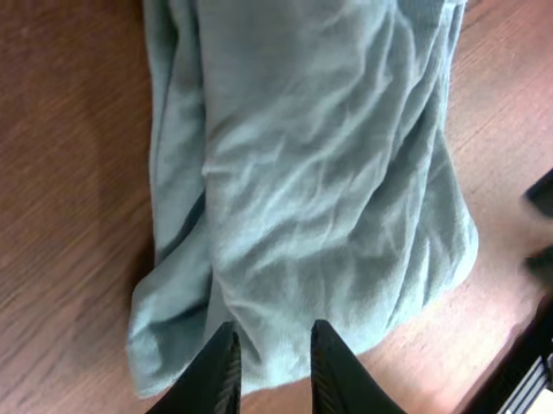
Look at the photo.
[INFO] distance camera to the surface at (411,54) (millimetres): 165
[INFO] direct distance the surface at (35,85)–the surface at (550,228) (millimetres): 410
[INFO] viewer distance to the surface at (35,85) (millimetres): 127
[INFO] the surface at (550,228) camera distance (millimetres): 347
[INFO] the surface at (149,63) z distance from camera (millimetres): 142
